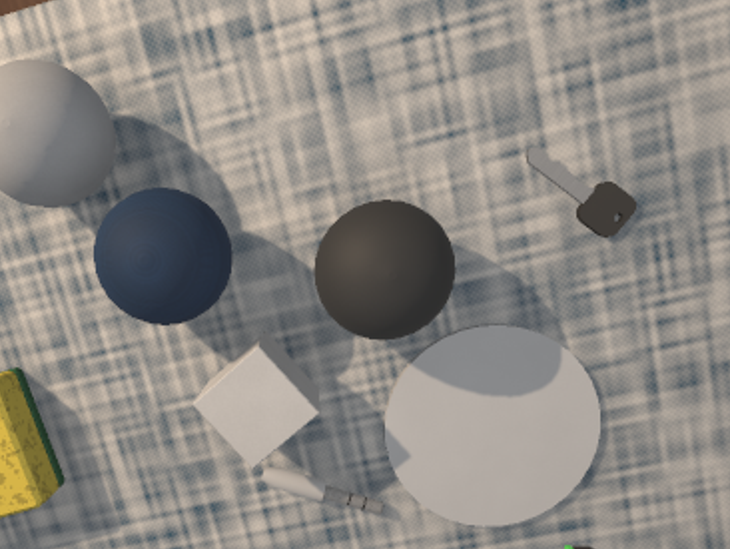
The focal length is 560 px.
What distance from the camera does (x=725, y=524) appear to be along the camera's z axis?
28.7cm

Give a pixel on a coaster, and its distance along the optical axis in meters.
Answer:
[491,424], 0.269 meters

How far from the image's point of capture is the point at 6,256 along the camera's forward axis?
245mm

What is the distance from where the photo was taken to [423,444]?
266 millimetres

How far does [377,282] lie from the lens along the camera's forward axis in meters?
0.207

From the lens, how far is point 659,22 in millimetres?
269

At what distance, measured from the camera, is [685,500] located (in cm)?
28.4

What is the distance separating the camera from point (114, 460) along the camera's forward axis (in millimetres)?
255

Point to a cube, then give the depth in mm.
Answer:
[260, 400], 223 mm

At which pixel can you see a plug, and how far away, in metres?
(318, 490), 0.256 metres

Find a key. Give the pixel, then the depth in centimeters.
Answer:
(591, 200), 26.7 centimeters

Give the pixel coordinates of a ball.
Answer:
(385, 270)
